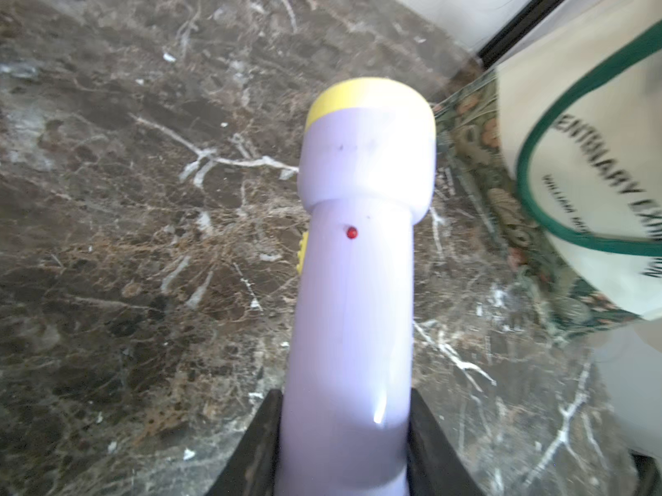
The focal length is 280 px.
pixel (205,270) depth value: 7 inches
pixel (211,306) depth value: 7 inches
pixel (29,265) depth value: 5 inches
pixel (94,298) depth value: 6 inches
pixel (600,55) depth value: 9 inches
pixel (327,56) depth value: 12 inches
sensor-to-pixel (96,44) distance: 7 inches
